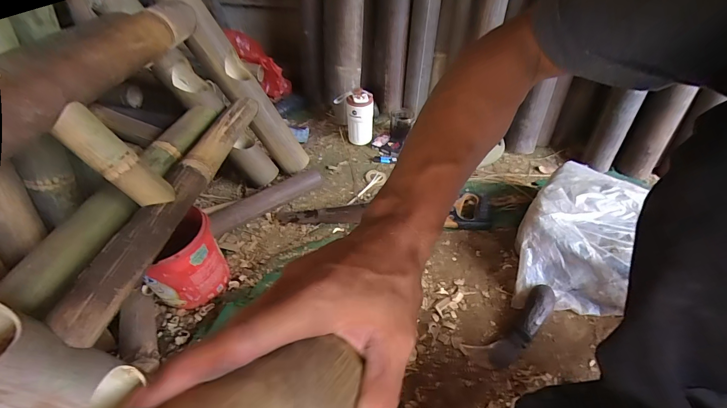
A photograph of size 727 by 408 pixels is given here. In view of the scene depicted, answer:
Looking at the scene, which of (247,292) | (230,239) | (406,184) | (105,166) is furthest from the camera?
(230,239)

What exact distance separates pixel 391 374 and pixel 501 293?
0.578 m

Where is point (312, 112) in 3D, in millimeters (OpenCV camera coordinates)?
(-178, -316, 1147)

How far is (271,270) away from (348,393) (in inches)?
21.74

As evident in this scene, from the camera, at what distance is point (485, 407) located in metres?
0.524

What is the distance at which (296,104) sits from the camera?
114.4cm

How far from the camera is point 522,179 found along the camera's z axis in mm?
931

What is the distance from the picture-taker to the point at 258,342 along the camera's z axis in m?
0.144

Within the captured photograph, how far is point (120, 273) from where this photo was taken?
17.05 inches

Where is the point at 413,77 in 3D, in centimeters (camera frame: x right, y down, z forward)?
(16.2, -40.6, 106.5)

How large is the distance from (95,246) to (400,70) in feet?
3.072

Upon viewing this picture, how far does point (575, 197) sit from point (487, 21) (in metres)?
0.558

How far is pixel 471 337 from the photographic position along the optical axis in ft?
1.996

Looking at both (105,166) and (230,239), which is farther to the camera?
(230,239)

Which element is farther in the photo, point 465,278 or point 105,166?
point 465,278

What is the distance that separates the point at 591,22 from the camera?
241 millimetres

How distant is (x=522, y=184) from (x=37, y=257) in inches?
39.47

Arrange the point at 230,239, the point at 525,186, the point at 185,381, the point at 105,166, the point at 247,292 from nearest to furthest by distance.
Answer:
the point at 185,381 → the point at 105,166 → the point at 247,292 → the point at 230,239 → the point at 525,186

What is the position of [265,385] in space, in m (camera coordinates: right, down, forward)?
(-0.040, 0.074, 0.134)

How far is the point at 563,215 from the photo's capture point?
66.3 centimetres

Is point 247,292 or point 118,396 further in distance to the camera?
point 247,292

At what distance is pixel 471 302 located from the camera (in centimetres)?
66.1

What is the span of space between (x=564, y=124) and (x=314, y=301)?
1.116 metres
